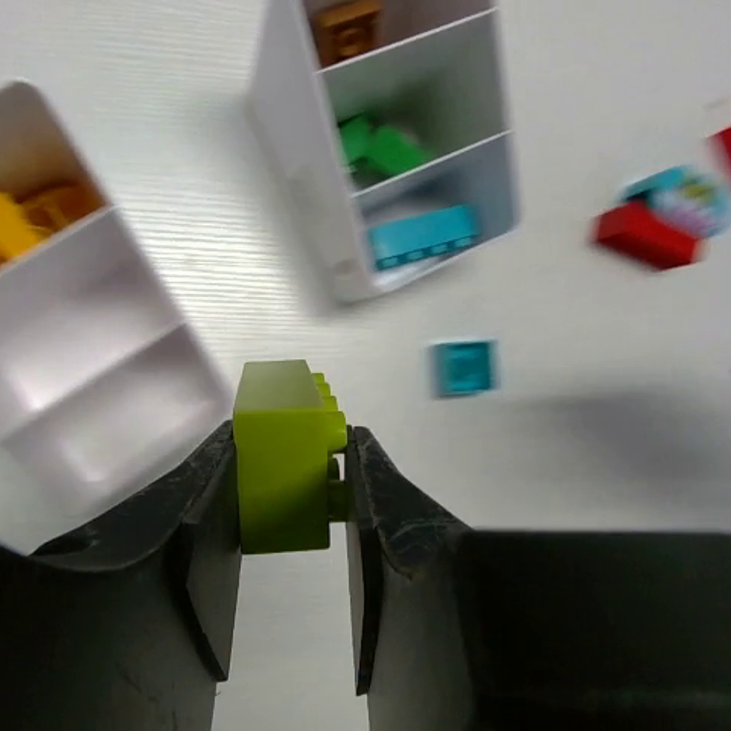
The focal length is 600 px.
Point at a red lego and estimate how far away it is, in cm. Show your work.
Pixel: (629, 229)
Opposite edges: (601, 215), (696, 254)
Size in the image = √((696 − 601)² + (254 − 215)²) = 103 px
Real size ≈ 6.8 cm
Distance = focal length × real size ÷ size in the image = 600 × 6.8 ÷ 103 = 39.6 cm
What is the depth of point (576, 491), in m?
0.411
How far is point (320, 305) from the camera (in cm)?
36.7
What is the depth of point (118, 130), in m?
0.338
